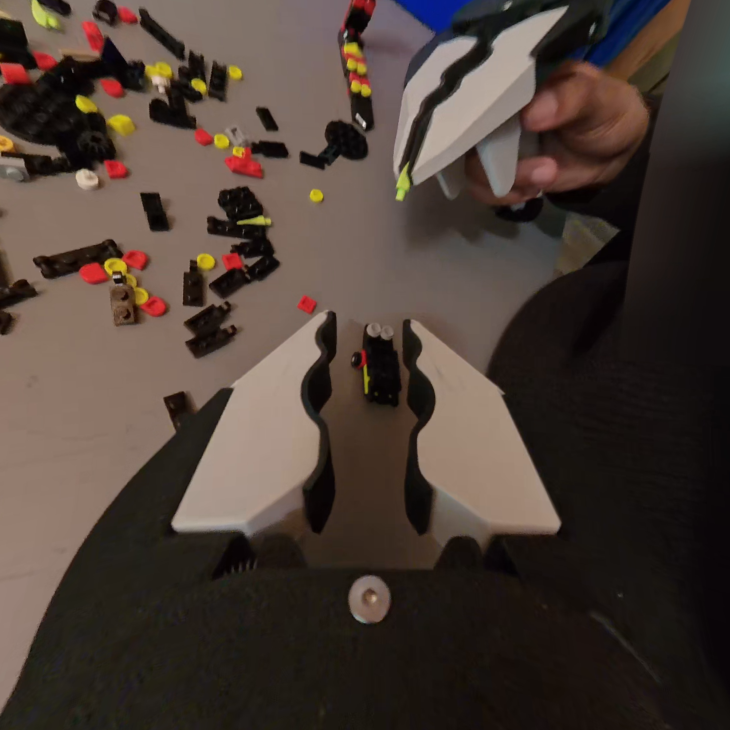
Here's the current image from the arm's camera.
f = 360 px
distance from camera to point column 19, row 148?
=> 6.2 in
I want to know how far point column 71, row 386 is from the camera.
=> 5.5 in
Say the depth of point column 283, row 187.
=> 8.4 in
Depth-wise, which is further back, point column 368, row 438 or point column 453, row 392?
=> point column 368, row 438
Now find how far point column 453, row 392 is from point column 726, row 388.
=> 6.4 in
